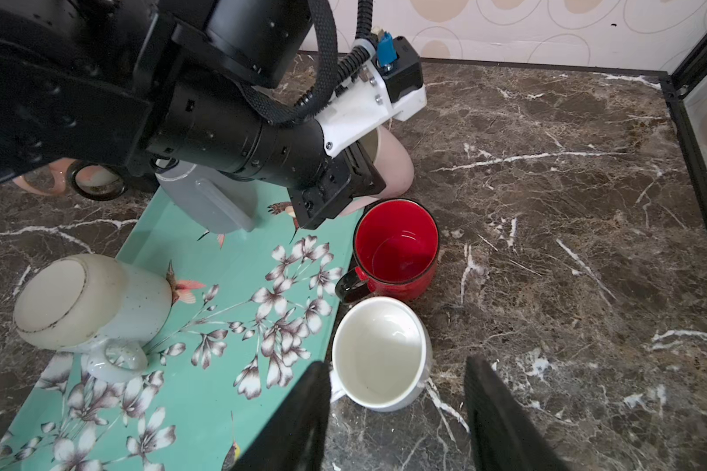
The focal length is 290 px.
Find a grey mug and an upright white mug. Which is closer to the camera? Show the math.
Grey mug: at (211, 200), depth: about 34.4 cm
Upright white mug: at (377, 351), depth: about 25.8 cm
Compare the depths: 25.8 < 34.4
Closer: upright white mug
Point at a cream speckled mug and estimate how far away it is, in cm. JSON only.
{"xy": [92, 301], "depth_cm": 28.0}
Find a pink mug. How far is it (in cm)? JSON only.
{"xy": [394, 159], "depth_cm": 35.0}
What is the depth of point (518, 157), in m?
0.430
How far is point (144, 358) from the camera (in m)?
0.322
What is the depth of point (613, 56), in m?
0.511
